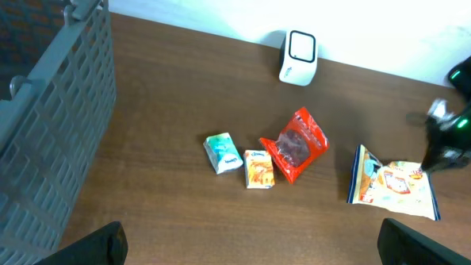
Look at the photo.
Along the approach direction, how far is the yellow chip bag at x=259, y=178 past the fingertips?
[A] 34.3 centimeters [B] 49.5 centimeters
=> A
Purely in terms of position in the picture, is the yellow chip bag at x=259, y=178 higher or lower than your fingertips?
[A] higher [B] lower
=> A
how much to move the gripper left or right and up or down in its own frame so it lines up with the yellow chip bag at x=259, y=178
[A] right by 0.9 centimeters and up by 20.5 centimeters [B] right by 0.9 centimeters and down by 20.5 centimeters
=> B
